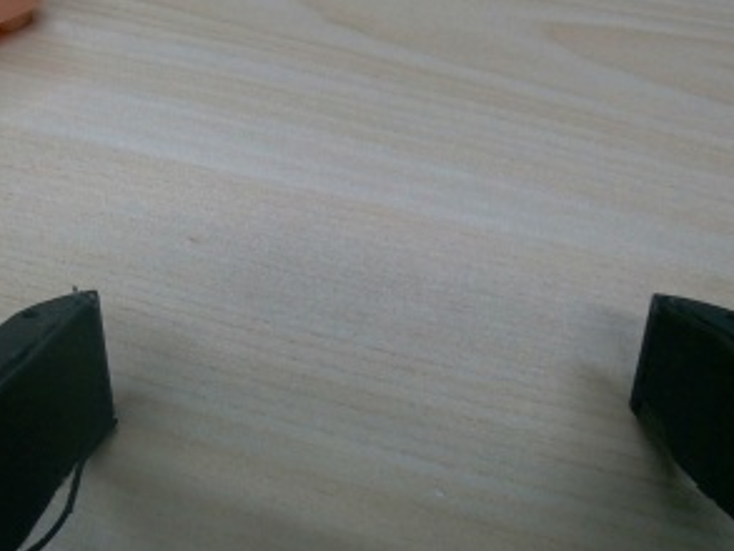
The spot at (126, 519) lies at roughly 0.087 metres from the camera.
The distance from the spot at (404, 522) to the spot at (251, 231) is 0.062 metres.
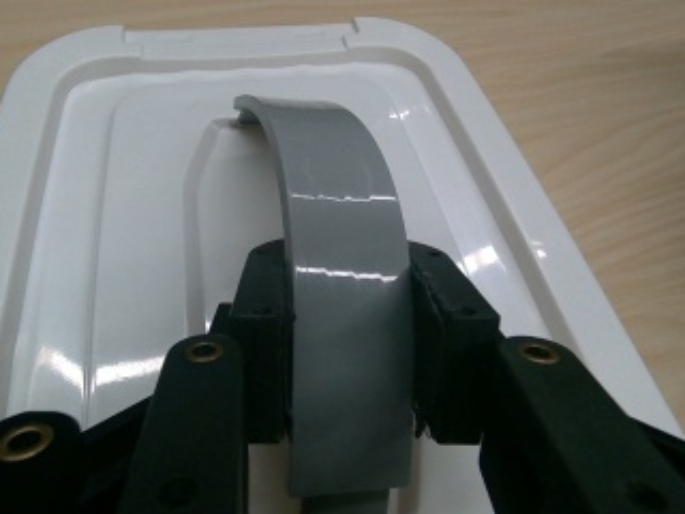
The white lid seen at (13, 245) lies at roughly 0.164 metres from the camera.
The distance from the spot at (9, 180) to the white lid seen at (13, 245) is 0.033 metres.
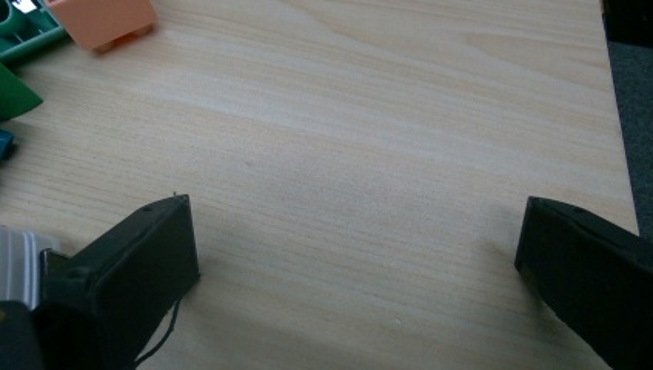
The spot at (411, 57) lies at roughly 0.136 metres from the camera.
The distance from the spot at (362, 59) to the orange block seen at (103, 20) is 0.101 metres.
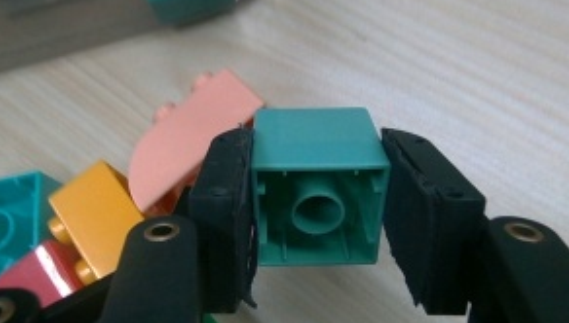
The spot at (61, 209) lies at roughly 0.120 metres from the camera.
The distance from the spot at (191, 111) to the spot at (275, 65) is 0.053 metres.
